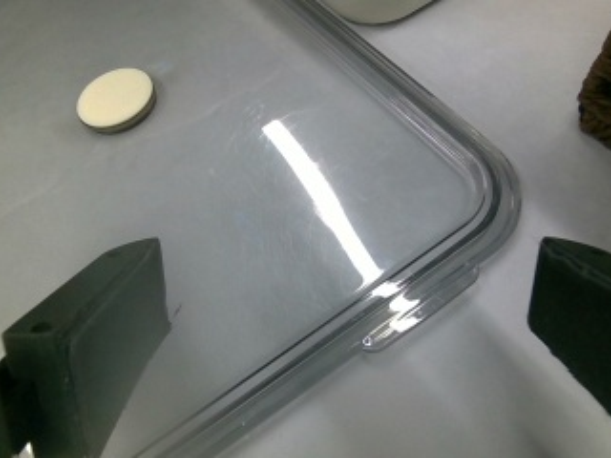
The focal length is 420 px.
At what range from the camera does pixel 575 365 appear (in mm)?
77

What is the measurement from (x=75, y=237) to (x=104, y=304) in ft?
0.339

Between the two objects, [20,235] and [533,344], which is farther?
[20,235]

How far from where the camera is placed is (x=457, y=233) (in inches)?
5.19

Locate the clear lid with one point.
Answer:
(327, 205)

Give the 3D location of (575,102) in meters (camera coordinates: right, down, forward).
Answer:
(0.100, -0.047, 0.151)

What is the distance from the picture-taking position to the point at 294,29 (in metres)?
0.194

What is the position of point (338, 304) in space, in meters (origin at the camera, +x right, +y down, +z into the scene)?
(0.010, 0.023, 0.128)

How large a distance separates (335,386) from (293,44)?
14.8 cm

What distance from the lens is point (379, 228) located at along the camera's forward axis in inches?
5.42

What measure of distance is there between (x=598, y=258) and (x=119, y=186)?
15.7 centimetres

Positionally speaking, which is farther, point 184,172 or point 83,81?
point 83,81

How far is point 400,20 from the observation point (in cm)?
18.6

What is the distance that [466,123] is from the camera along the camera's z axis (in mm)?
153

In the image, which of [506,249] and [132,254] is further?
[506,249]

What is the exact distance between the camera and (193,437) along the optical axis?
116 mm

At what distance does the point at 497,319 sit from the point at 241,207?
3.59 inches

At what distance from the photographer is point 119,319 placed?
0.072 m
